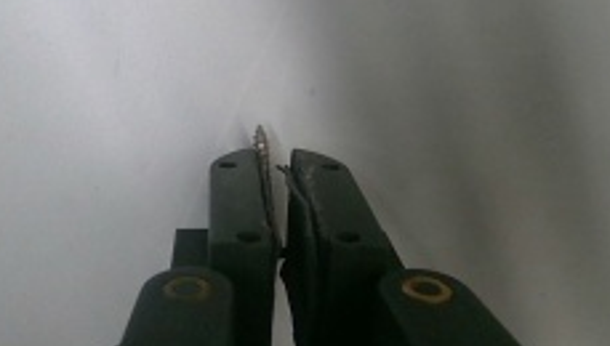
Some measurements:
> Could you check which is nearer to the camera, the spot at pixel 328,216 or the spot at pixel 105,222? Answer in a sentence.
Of the spot at pixel 328,216 and the spot at pixel 105,222, the camera is closer to the spot at pixel 328,216.
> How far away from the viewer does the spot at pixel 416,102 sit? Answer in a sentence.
In this image, the depth of the spot at pixel 416,102 is roughly 116 millimeters.
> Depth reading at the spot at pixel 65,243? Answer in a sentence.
From where the picture was taken, the spot at pixel 65,243 is about 111 millimeters away.
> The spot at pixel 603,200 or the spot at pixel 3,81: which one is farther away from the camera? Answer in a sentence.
Of the two, the spot at pixel 603,200 and the spot at pixel 3,81, the farther is the spot at pixel 603,200.
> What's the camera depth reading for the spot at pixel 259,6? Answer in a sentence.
The spot at pixel 259,6 appears at a camera distance of 109 millimeters.
